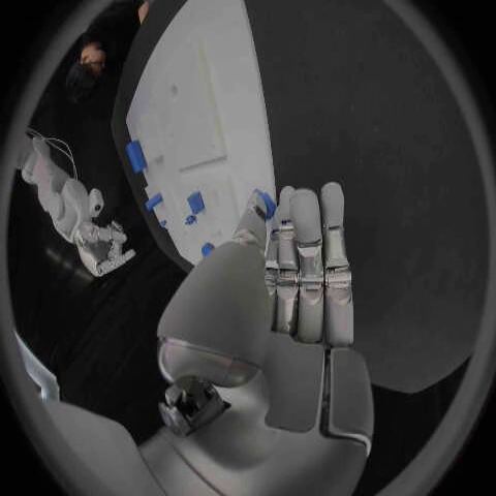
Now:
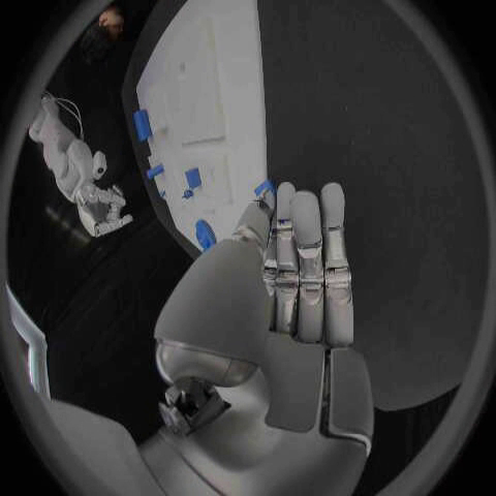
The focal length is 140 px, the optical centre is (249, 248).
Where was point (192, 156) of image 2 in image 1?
[192, 181]
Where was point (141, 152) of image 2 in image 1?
[136, 184]
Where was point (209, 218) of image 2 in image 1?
[215, 241]
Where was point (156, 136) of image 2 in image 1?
[151, 166]
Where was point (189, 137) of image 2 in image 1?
[187, 162]
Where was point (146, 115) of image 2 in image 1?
[139, 146]
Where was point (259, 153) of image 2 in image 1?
[265, 166]
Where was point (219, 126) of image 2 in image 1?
[219, 145]
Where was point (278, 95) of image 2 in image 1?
[278, 104]
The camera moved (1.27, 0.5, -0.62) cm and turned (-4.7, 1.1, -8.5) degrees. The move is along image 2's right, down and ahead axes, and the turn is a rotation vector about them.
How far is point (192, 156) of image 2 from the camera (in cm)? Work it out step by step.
Match in image 1: (192, 181)
Lens distortion: too large to triangulate
Depth: about 19.3 cm
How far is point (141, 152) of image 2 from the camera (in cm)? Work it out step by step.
Match in image 1: (136, 184)
Lens distortion: too large to triangulate
Depth: about 40.6 cm
